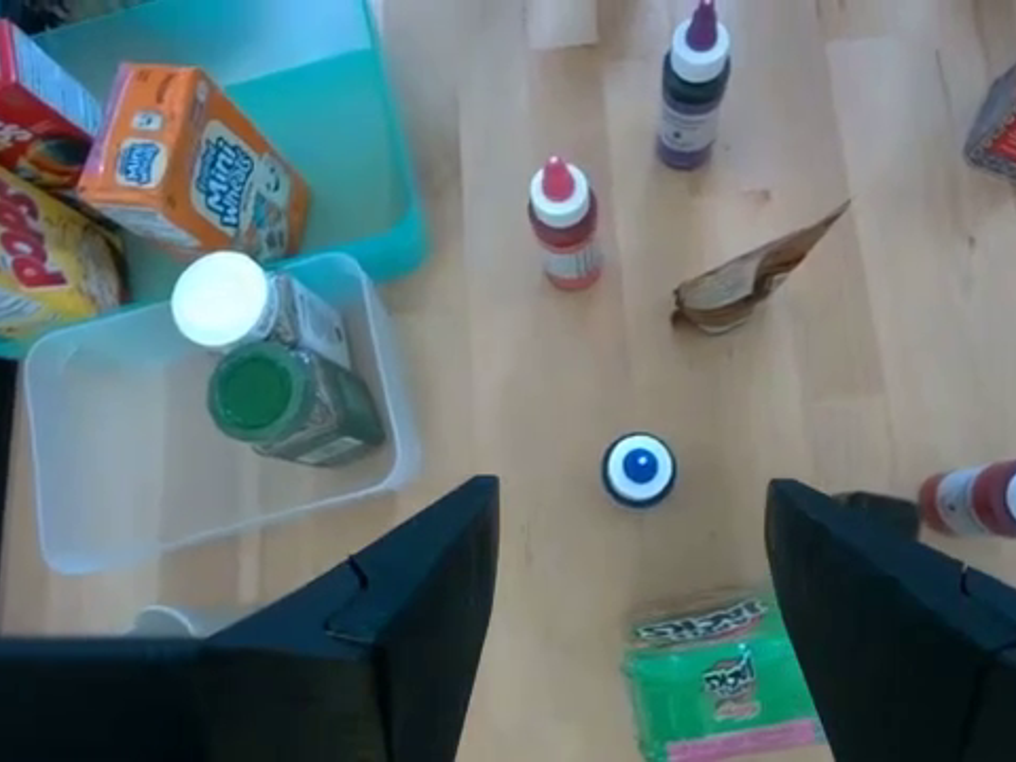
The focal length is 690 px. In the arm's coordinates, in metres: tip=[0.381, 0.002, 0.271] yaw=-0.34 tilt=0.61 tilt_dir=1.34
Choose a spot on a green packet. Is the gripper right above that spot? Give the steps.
Green packet: pixel (722, 705)
Where the gripper would land: (624, 549)
Error right in the image ≈ 0.033 m
Error up in the image ≈ -0.058 m
Image right, in the arm's axes = (cos(yaw), sin(yaw)) = (cos(-0.34), sin(-0.34)) = (0.943, -0.333)
Image up, in the arm's axes = (-sin(yaw), cos(yaw)) = (0.333, 0.943)
Move = error right × image right + error up × image up = 0.033 × (0.943, -0.333) + (-0.058) × (0.333, 0.943) = (0.012, -0.066) m
Goal = tip + move = (0.381, 0.002) + (0.012, -0.066) = (0.393, -0.064) m
Length of the move = √(0.012² + (-0.066)²) = 0.067 m
Lined up (within 0.02 m)? 0.067 ≥ 0.02, so no
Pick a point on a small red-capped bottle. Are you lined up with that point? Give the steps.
Small red-capped bottle: pixel (564, 204)
Where the gripper would land: (624, 549)
Error right in the image ≈ -0.026 m
Error up in the image ≈ 0.153 m
Image right, in the arm's axes = (cos(yaw), sin(yaw)) = (cos(-0.34), sin(-0.34)) = (0.943, -0.333)
Image up, in the arm's axes = (-sin(yaw), cos(yaw)) = (0.333, 0.943)
Move = error right × image right + error up × image up = -0.026 × (0.943, -0.333) + 0.153 × (0.333, 0.943) = (0.026, 0.153) m
Goal = tip + move = (0.381, 0.002) + (0.026, 0.153) = (0.407, 0.155) m
Length of the move = √(0.026² + 0.153²) = 0.155 m
Lined up (within 0.02 m)? 0.155 ≥ 0.02, so no
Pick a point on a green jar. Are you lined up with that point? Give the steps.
Green jar: pixel (291, 403)
Where the gripper would land: (624, 549)
Error right in the image ≈ -0.143 m
Error up in the image ≈ 0.059 m
Image right, in the arm's axes = (cos(yaw), sin(yaw)) = (cos(-0.34), sin(-0.34)) = (0.943, -0.333)
Image up, in the arm's axes = (-sin(yaw), cos(yaw)) = (0.333, 0.943)
Move = error right × image right + error up × image up = -0.143 × (0.943, -0.333) + 0.059 × (0.333, 0.943) = (-0.115, 0.103) m
Goal = tip + move = (0.381, 0.002) + (-0.115, 0.103) = (0.266, 0.105) m
Length of the move = √((-0.115)² + 0.103²) = 0.154 m
Lined up (within 0.02 m)? 0.154 ≥ 0.02, so no
